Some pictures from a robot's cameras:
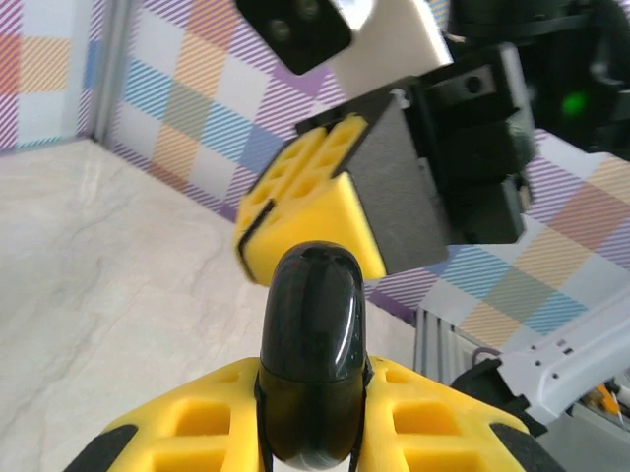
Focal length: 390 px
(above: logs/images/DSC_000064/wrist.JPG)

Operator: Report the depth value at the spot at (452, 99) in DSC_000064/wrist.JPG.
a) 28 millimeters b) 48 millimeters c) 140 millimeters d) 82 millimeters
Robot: c
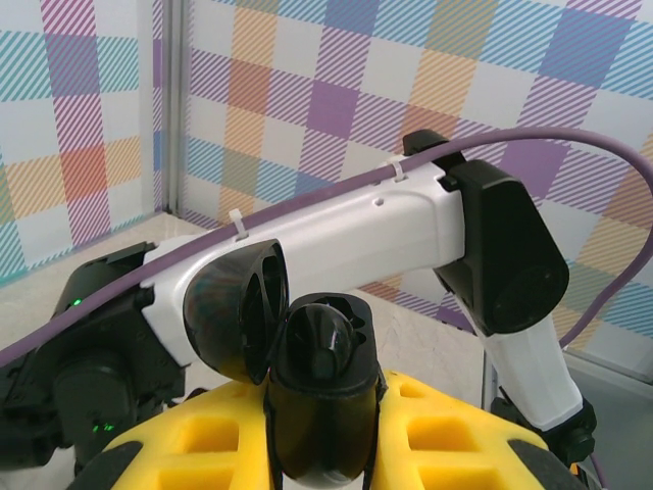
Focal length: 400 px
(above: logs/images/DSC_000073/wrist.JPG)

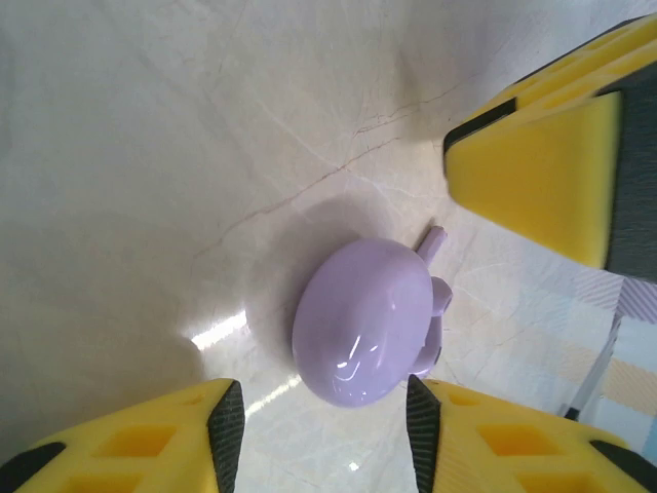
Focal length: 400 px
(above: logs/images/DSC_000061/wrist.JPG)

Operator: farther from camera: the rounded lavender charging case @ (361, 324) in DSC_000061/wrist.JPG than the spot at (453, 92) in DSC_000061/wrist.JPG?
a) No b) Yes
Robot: a
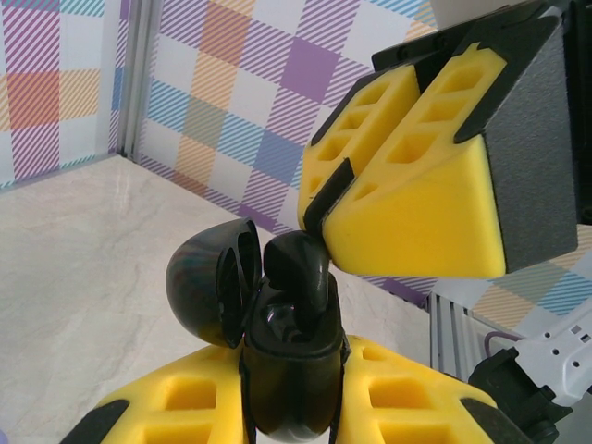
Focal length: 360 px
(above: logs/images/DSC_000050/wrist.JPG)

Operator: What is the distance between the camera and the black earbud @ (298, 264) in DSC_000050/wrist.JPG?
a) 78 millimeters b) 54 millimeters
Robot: a
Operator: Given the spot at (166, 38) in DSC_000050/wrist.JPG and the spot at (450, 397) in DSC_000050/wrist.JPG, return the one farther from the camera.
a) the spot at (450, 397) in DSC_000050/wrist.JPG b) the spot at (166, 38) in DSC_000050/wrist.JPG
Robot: b
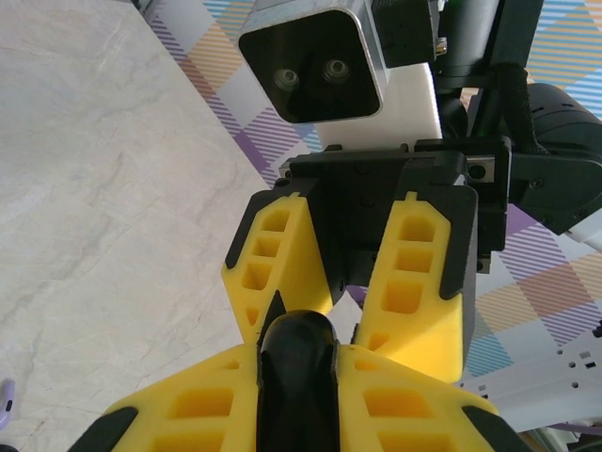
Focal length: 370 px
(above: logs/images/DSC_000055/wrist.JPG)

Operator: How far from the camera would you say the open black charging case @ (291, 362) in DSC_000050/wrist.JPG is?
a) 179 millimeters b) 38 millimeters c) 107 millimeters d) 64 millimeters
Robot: d
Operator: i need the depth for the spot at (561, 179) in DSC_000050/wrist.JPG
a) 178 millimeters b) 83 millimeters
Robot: b
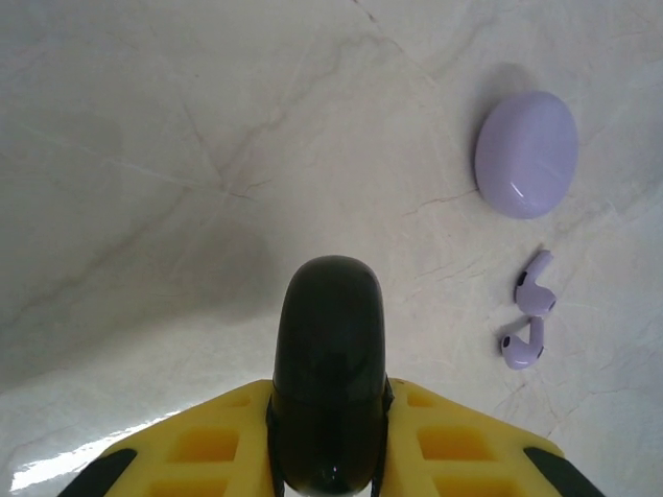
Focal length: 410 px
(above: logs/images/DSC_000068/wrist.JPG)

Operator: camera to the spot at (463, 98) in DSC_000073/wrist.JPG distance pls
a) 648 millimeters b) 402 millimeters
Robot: a
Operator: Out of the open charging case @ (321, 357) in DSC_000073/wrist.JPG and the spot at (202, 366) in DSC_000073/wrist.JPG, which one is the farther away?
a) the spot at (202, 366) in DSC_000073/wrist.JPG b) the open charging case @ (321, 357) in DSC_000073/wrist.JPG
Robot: a
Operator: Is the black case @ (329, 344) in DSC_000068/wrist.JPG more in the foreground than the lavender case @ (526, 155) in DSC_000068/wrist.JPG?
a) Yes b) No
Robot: a
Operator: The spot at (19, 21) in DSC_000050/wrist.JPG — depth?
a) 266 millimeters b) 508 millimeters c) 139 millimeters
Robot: b
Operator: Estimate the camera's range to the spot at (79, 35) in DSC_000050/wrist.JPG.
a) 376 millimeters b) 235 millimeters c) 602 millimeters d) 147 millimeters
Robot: c
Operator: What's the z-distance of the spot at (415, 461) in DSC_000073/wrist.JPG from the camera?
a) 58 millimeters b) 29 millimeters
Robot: a
